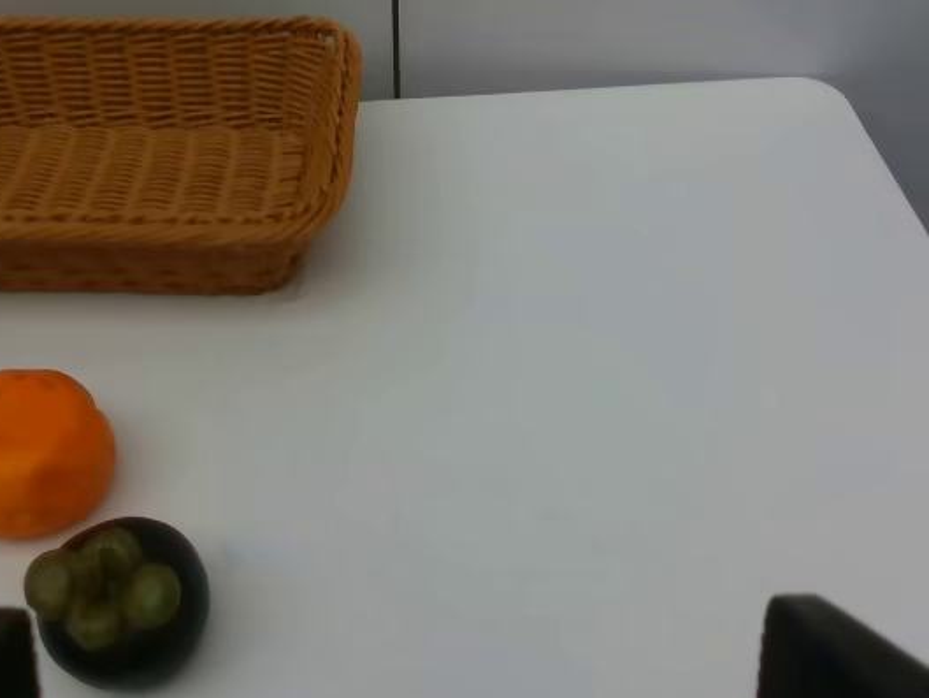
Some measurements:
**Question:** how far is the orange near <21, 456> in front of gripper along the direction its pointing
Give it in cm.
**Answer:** 28.2 centimetres

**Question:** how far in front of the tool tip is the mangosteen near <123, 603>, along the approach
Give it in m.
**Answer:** 0.219 metres

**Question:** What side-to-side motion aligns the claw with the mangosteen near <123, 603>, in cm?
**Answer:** left 8.8 centimetres

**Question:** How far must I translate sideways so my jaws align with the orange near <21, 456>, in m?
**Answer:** left 0.140 metres

